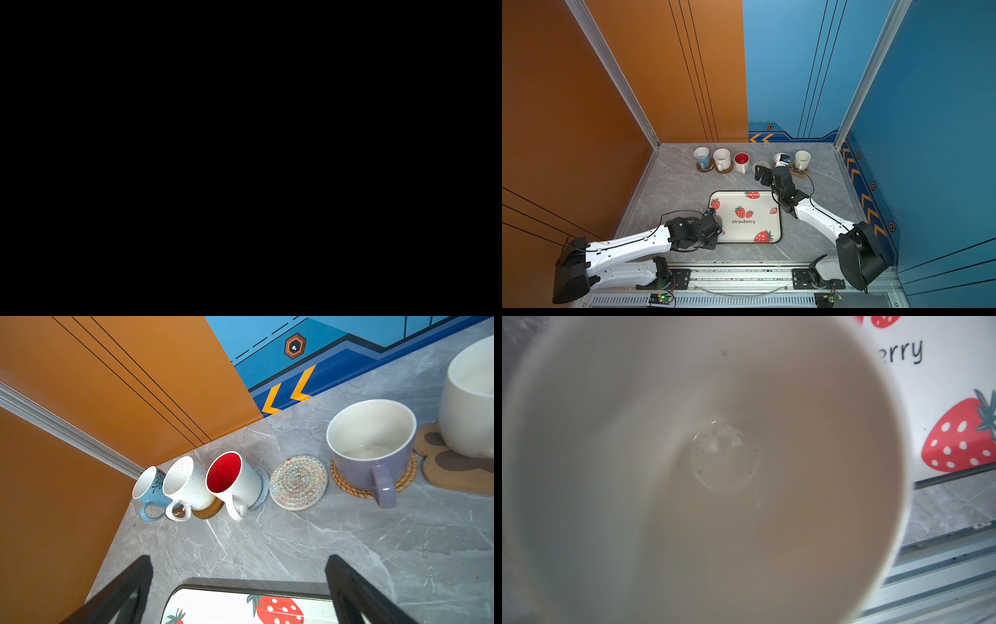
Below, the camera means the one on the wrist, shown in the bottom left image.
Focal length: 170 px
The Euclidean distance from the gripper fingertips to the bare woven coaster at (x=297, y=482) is 24.8 cm.
